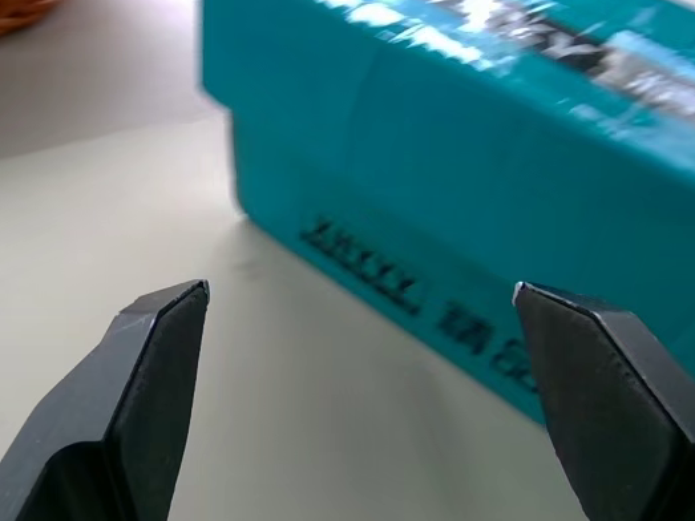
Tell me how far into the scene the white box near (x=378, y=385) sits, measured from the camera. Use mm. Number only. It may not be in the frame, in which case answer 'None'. None
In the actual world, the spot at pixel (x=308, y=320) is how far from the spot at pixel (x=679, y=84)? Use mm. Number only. 124
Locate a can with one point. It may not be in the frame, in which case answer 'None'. None
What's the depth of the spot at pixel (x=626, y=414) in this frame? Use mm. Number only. 70
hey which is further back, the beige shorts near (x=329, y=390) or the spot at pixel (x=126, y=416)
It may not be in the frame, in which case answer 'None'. None
